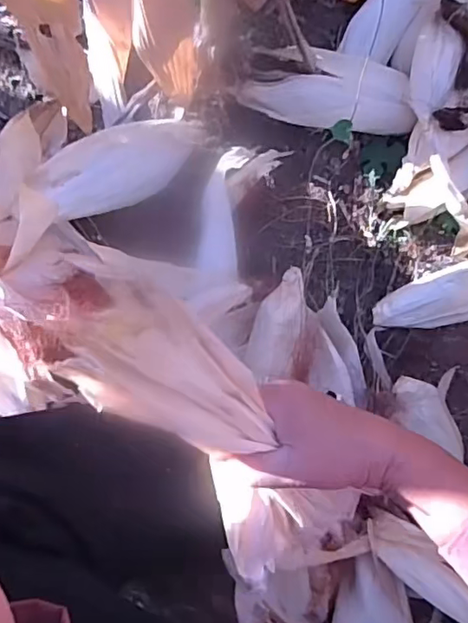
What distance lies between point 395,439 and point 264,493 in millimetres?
94

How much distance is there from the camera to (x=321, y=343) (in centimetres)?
64.6

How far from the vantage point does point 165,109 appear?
0.69 metres

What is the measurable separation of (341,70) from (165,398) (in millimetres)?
595

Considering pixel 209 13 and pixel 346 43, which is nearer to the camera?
pixel 209 13

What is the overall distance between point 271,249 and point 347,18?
1.071 feet

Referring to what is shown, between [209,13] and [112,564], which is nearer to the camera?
[209,13]

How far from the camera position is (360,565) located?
611 millimetres

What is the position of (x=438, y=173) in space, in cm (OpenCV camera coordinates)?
(24.6, -16.5, 64.2)

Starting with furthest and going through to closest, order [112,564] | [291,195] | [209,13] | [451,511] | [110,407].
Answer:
1. [291,195]
2. [112,564]
3. [209,13]
4. [451,511]
5. [110,407]

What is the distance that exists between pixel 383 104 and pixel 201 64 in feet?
0.78

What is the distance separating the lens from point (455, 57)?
656 mm

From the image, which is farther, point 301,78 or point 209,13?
point 301,78

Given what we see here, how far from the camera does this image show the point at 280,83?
0.67 m

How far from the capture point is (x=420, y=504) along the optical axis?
1.084 ft

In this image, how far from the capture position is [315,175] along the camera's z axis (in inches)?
28.05

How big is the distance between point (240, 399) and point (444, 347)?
1.424ft

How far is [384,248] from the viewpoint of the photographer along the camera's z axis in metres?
0.71

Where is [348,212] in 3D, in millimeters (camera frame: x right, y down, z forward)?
(155, -132, 722)

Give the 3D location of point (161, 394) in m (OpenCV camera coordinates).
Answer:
(-0.038, 0.045, 0.294)

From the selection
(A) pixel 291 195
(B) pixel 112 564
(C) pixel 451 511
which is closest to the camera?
(C) pixel 451 511

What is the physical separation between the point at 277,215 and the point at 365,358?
0.697ft

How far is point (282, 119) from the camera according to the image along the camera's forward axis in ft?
2.26
